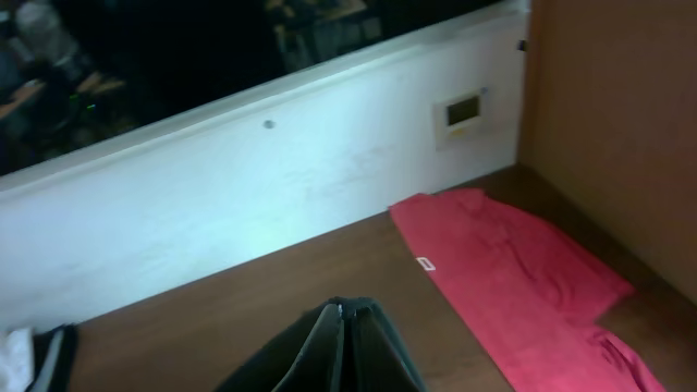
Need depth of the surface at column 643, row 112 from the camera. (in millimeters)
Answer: 557 millimeters
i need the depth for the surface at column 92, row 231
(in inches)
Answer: 29.0 inches
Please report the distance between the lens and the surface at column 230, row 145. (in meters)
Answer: 0.699 meters
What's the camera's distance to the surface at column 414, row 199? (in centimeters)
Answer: 90.3 centimeters
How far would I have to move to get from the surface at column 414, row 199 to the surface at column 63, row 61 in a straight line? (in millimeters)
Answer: 762 millimeters
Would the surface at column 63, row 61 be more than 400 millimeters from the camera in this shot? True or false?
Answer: true
